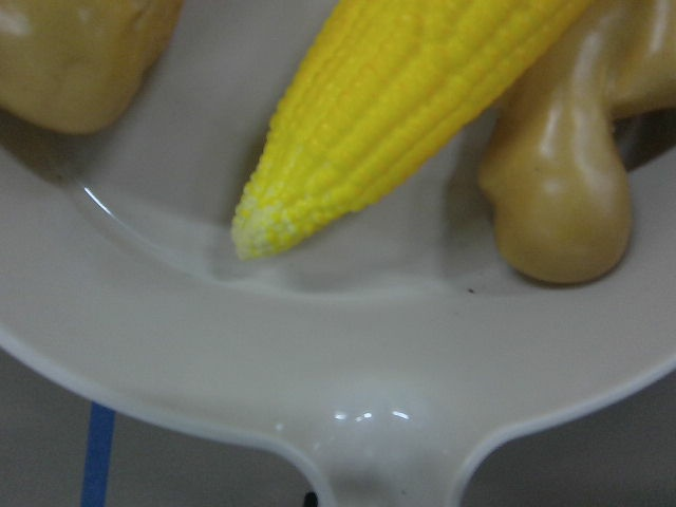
Operator: What's the depth of the surface at (391, 397) in this frame?
Robot: 4.8 inches
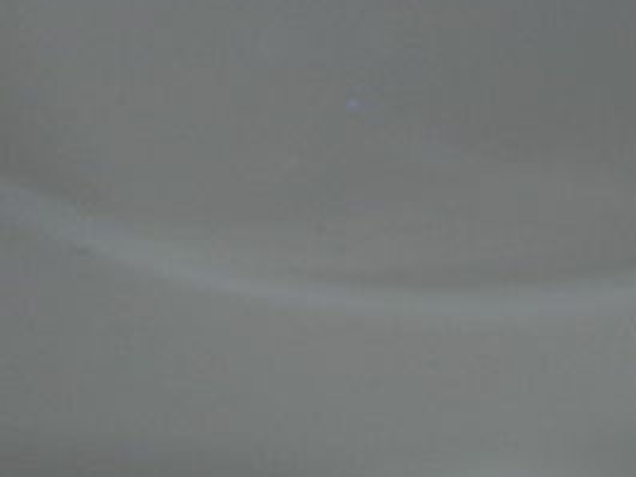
Operator: What's the depth of the surface at (267, 296) in this frame?
Robot: 6.6 inches
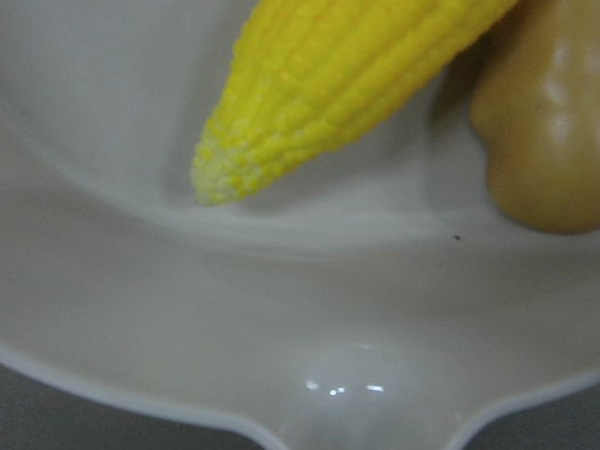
Operator: What's the depth of the surface at (196, 300) in this frame?
Robot: 5.3 inches
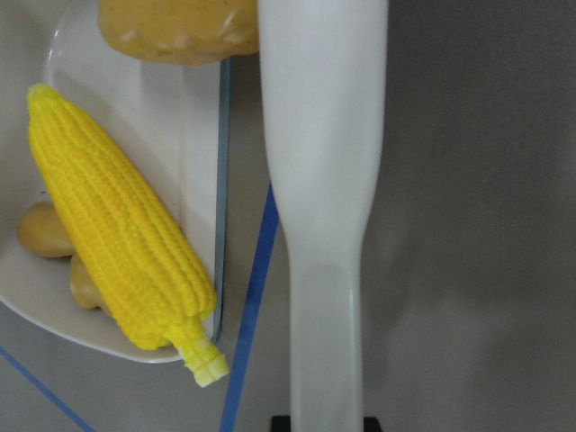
Operator: What's the depth of the surface at (4, 37) in this frame?
Robot: 9.8 inches
